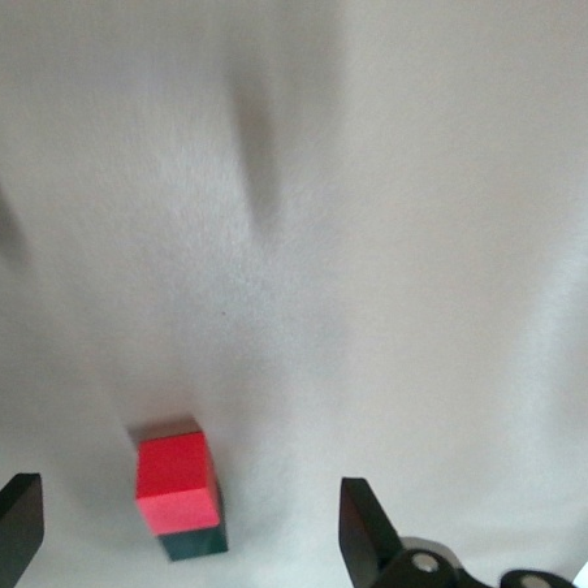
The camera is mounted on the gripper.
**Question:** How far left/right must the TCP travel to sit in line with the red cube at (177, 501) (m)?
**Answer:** 0.012 left

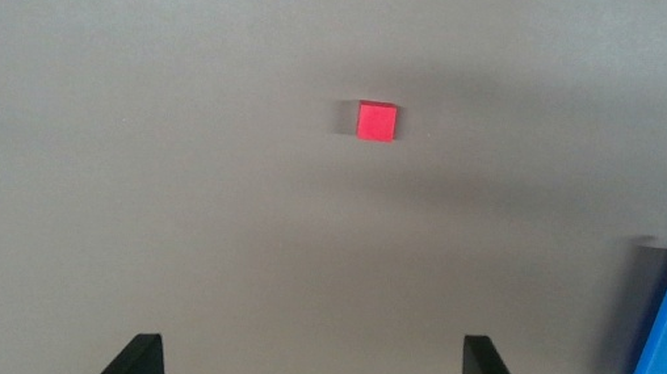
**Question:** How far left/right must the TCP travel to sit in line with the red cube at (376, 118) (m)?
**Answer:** 0.039 right

